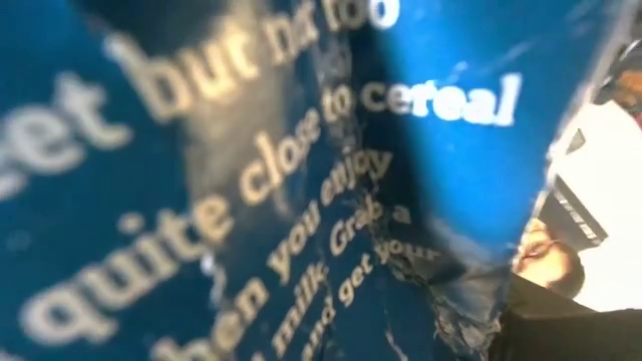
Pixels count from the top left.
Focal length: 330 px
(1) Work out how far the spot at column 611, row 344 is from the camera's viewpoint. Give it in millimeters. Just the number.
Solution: 39
